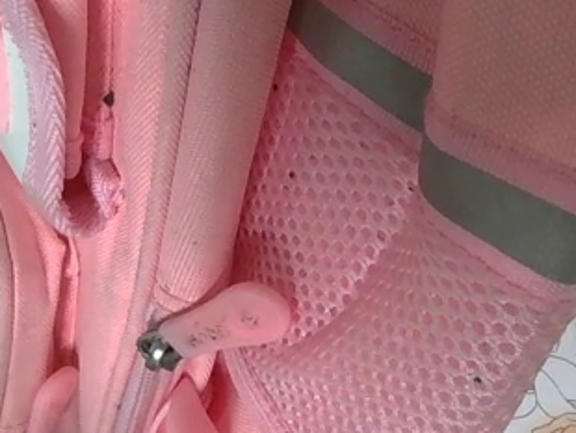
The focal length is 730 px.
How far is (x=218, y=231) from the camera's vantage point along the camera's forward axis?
0.454 ft

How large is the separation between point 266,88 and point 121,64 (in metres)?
0.03

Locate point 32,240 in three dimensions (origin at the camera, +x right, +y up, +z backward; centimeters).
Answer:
(-6.1, -0.6, -18.6)

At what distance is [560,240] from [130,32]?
81mm

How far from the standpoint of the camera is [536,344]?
104 millimetres

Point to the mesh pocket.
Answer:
(407,309)

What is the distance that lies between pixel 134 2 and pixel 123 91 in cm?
1.7

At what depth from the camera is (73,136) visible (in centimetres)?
14.6

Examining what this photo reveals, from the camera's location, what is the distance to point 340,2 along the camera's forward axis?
12.3cm

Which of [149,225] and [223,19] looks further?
[149,225]

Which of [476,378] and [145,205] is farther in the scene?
[145,205]

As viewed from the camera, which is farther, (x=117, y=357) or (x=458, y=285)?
(x=117, y=357)

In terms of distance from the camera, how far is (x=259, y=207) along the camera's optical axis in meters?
0.14

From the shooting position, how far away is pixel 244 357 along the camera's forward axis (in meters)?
0.15

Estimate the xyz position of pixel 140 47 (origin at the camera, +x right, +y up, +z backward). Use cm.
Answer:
(-2.5, 2.9, -13.0)

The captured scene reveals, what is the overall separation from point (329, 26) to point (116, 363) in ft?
0.29

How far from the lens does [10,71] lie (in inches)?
5.63

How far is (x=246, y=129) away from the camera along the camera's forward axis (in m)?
0.13
